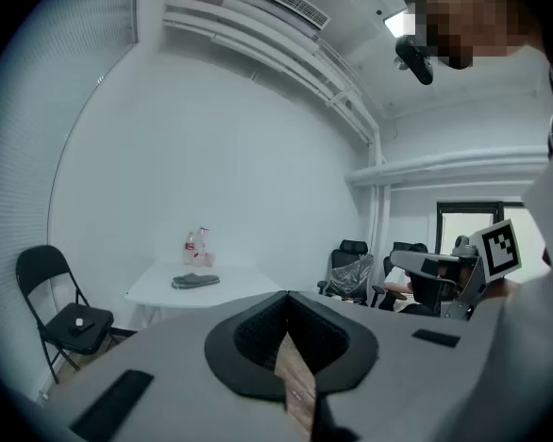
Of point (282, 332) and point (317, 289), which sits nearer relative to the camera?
point (282, 332)

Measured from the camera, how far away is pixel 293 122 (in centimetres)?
147.3

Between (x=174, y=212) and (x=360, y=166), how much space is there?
263.4 cm

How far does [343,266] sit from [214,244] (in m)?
1.468

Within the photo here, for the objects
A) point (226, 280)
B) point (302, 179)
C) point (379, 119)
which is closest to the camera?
point (226, 280)

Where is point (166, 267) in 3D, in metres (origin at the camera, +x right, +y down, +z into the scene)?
(-0.746, 0.309, 0.816)

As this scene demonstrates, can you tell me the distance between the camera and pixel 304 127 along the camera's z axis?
1.551m

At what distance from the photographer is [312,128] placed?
5.328 feet

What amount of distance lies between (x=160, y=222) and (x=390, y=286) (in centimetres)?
193.2

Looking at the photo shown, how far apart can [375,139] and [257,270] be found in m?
2.277

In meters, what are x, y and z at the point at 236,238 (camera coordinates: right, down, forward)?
(-0.342, 0.152, 1.191)

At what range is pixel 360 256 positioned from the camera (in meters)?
1.587

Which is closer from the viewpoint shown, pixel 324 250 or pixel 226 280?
pixel 226 280

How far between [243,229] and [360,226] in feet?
6.376

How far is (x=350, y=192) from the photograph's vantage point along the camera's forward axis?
2031 millimetres

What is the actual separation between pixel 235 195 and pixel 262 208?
10.83 inches

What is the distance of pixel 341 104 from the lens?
1.410 meters

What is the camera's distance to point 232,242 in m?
1.175

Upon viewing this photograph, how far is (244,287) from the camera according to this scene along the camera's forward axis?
2.563ft

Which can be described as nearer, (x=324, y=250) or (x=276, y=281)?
(x=276, y=281)

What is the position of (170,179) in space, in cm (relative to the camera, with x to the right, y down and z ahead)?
(-79.6, -30.9, 92.1)

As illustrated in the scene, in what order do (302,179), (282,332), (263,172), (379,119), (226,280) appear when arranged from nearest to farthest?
(282,332), (226,280), (263,172), (302,179), (379,119)

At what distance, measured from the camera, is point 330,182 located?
1.788m
